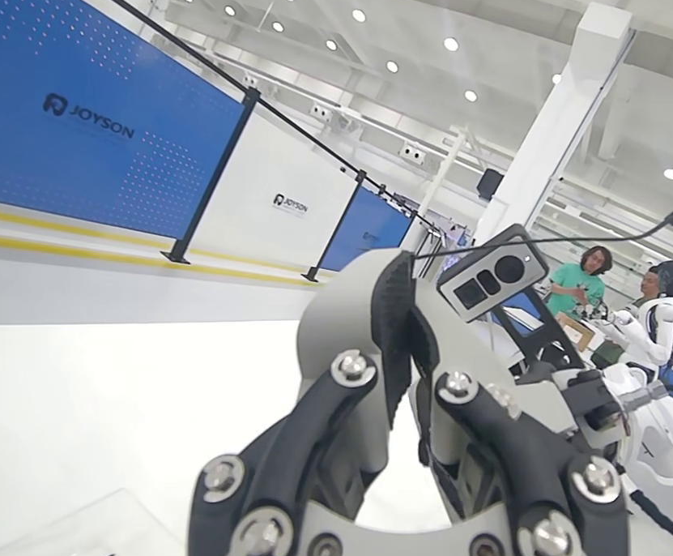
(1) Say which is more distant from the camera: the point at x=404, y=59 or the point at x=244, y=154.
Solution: The point at x=404, y=59
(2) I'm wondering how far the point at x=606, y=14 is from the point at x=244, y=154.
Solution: ~3.57 m
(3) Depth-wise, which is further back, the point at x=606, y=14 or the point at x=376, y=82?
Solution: The point at x=376, y=82
